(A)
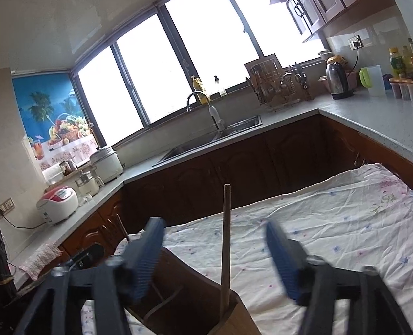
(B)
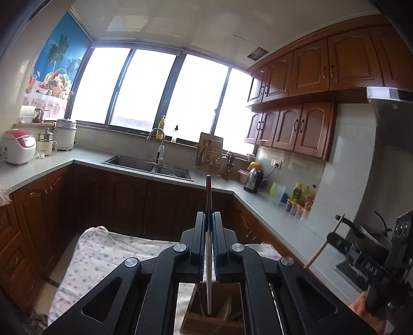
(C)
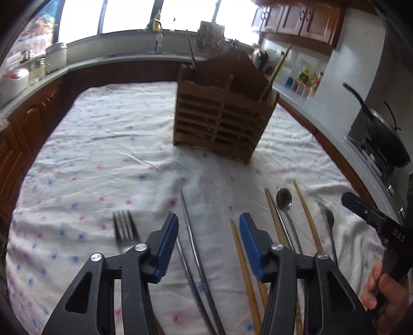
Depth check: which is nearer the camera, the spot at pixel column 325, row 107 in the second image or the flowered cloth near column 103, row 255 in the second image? the flowered cloth near column 103, row 255 in the second image
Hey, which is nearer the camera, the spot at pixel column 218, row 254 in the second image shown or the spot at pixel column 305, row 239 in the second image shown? the spot at pixel column 218, row 254 in the second image shown
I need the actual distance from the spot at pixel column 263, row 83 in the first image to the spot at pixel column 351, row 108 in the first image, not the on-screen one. approx. 0.74 metres
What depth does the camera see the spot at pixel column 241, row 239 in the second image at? approx. 1.10 metres
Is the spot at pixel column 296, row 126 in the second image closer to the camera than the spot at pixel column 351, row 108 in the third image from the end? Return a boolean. false
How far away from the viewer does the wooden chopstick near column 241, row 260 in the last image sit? approx. 0.16 metres
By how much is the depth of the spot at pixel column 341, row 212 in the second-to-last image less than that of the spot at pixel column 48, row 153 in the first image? 0.82 metres
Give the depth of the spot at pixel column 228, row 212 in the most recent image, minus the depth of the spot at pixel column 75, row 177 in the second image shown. -0.76 metres
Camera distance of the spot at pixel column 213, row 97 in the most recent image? approx. 0.21 metres
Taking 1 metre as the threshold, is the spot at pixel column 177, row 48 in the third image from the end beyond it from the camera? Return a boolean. true
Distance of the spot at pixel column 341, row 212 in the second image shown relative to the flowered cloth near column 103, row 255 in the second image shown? approx. 1.14 metres
